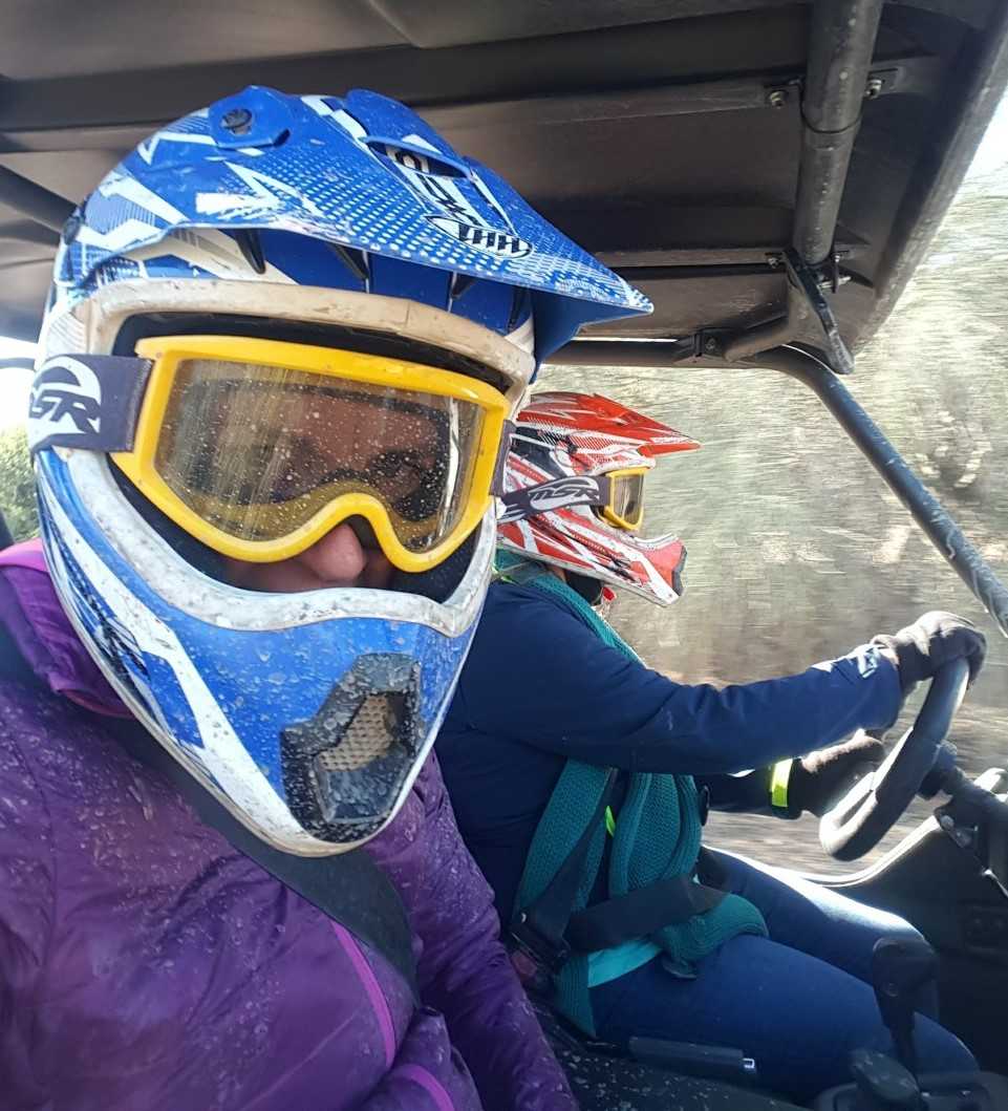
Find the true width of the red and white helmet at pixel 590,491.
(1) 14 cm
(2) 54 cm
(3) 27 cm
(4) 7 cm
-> (3) 27 cm
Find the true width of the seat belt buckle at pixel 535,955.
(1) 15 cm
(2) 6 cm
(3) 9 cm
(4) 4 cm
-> (2) 6 cm
